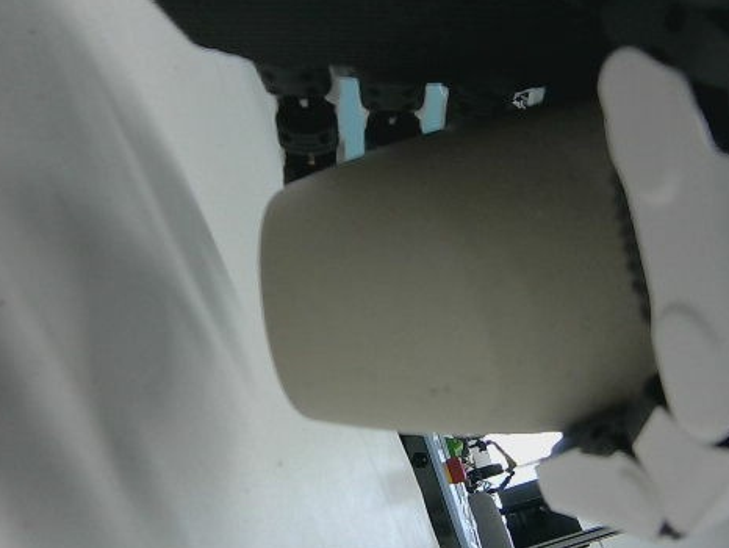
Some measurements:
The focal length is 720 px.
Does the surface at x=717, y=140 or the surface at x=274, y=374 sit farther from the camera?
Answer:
The surface at x=274, y=374.
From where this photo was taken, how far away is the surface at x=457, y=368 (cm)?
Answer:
11.2 cm.
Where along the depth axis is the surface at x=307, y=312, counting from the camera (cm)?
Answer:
12.3 cm.
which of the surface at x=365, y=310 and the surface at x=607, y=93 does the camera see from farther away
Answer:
The surface at x=365, y=310.
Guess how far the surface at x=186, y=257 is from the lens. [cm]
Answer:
23.0 cm.
